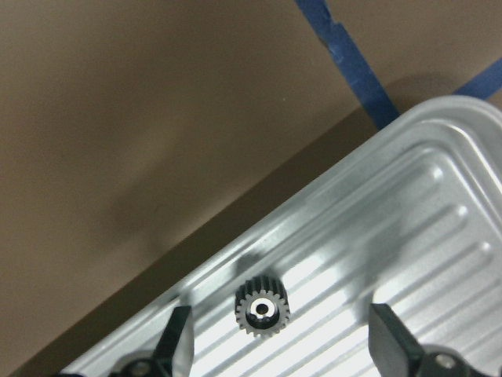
To be aimed dead at the gear, I should move in my camera view up.
To be in line with the gear, the fingertips should slide 0.8 cm to the left.
Along the camera's viewing axis, the gear is 14.2 cm out.
